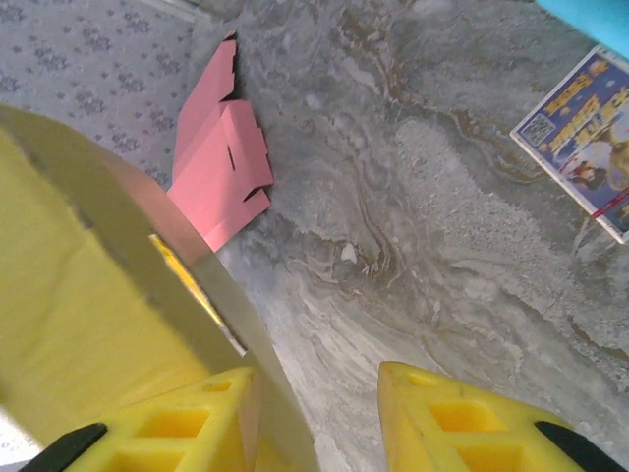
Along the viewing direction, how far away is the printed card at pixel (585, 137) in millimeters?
201 millimetres
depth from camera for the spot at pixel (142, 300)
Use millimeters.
82 millimetres
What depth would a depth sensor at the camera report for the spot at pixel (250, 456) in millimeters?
81 millimetres
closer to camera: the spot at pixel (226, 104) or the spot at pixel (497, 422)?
The spot at pixel (497, 422)
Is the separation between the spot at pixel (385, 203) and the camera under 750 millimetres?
Yes
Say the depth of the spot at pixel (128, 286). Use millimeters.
81 millimetres
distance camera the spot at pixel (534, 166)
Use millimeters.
238 millimetres
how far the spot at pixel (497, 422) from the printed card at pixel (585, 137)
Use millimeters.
196 millimetres
